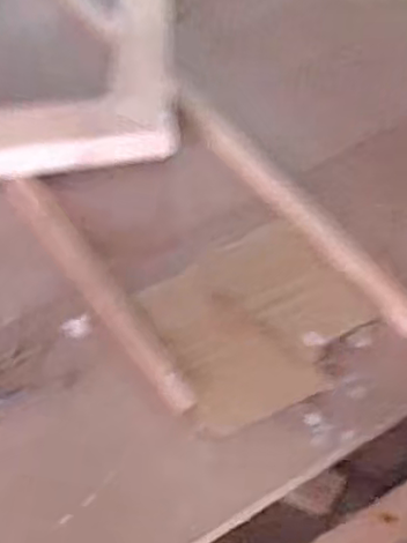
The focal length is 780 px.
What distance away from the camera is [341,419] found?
544 millimetres

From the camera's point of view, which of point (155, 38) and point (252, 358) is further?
point (155, 38)

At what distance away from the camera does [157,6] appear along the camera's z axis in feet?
2.726

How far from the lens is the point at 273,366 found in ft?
1.896

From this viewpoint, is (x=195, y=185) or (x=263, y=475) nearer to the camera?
(x=263, y=475)

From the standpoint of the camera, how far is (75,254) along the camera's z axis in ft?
2.113

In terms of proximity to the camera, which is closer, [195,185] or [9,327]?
[9,327]

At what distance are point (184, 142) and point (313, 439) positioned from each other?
1.054ft

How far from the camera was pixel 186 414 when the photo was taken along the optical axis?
548mm

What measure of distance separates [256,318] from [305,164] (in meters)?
0.171

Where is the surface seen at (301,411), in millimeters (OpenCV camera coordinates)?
(70, 100, 550)

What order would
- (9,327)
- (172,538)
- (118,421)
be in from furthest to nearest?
(9,327) → (118,421) → (172,538)

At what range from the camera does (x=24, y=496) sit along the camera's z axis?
0.498m

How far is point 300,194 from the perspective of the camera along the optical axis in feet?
2.243

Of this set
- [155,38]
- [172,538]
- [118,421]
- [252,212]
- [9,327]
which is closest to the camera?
[172,538]

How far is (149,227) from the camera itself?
0.670 meters

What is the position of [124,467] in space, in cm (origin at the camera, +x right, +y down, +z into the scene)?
(-5.3, 13.1, 51.1)

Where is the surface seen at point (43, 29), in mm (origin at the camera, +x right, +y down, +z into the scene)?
(-171, -255, 854)

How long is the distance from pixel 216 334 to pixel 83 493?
16.4 centimetres

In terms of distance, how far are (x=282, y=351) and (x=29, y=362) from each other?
0.190 m

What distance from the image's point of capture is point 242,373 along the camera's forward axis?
57.4 cm

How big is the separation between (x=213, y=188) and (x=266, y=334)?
0.163 metres

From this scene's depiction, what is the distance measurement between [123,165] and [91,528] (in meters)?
0.348
